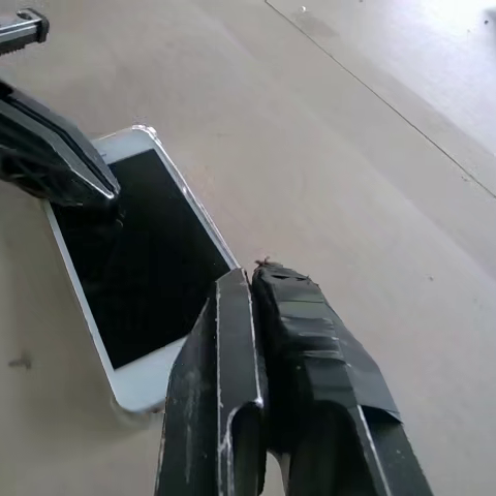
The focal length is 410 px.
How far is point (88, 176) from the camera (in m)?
0.15
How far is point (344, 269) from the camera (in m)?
0.16
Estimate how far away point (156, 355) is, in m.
0.14
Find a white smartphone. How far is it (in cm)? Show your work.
Location: (143, 273)
Opposite edges: (75, 293), (221, 238)
Apparent span = √((221 - 75)² + (293 - 238)²) = 156 px
Physical span ≈ 5.8 cm
Distance = focal length × physical span / apparent span = 410 × 5.8 / 156 = 15.2 cm
